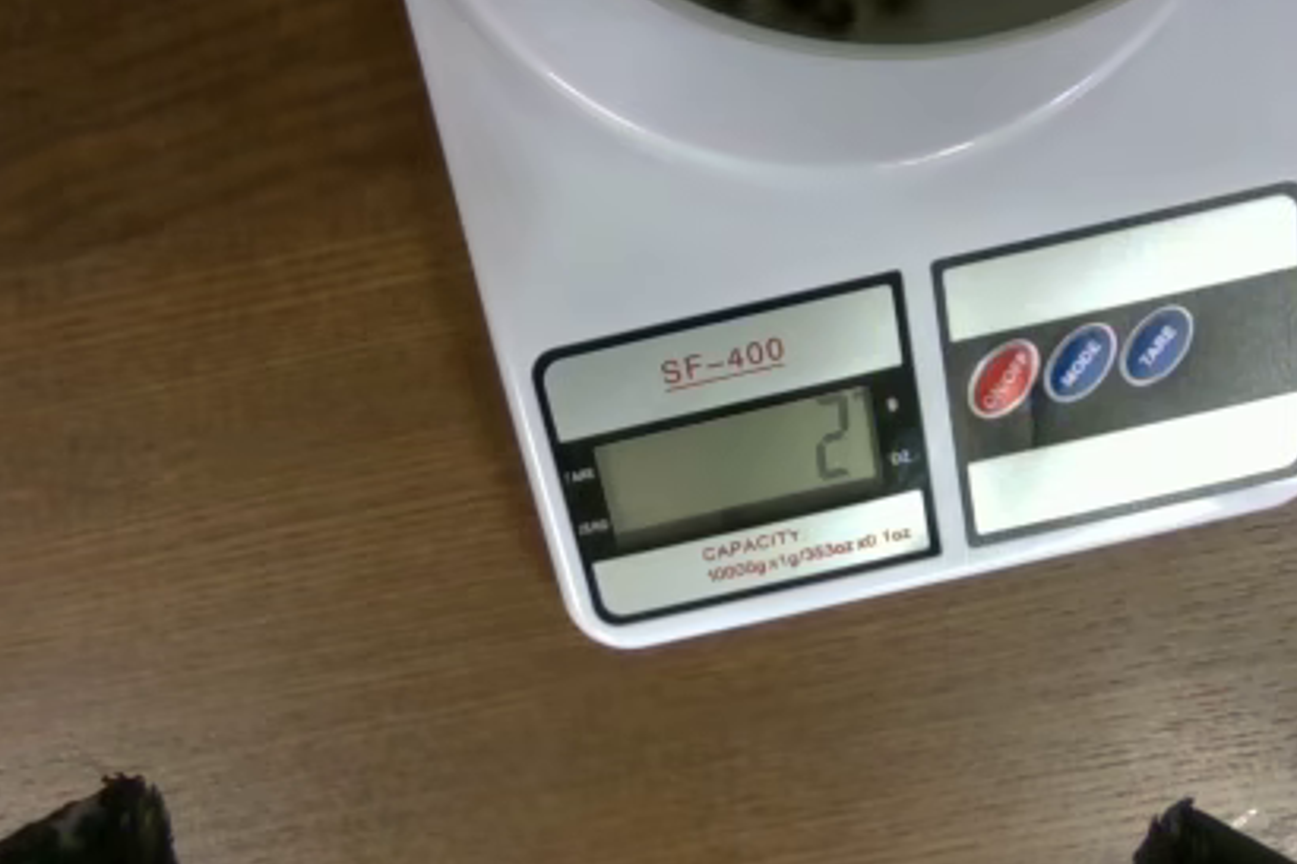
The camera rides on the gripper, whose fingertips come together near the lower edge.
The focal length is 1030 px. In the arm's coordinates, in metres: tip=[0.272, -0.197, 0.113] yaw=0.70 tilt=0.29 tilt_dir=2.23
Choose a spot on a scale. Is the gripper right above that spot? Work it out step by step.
Scale: at (906, 257)
Going straight down, the gripper lands at: (662, 576)
Offset right in the picture: about 0.043 m
Offset up in the picture: about 0.060 m
Picture right, in the arm's axes = (cos(yaw), sin(yaw)) = (cos(0.70), sin(0.70)) = (0.765, 0.644)
Picture up, in the arm's axes = (-sin(yaw), cos(yaw)) = (-0.644, 0.765)
Move = offset right * picture right + offset up * picture up = 0.043 * (0.765, 0.644) + 0.060 * (-0.644, 0.765) = (-0.006, 0.074) m
New position = tip + move = (0.272, -0.197) + (-0.006, 0.074) = (0.266, -0.123) m
Distance to move = sqrt((-0.006)^2 + 0.074^2) = 0.074 m
Lined up (within 0.02 m)? 0.074 >= 0.02, so no
